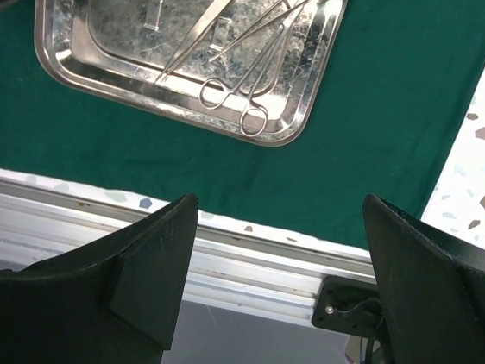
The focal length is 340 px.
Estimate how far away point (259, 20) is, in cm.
27.8
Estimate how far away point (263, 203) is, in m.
0.345
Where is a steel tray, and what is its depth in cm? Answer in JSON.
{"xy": [117, 9], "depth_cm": 28.6}
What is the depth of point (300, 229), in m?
0.353
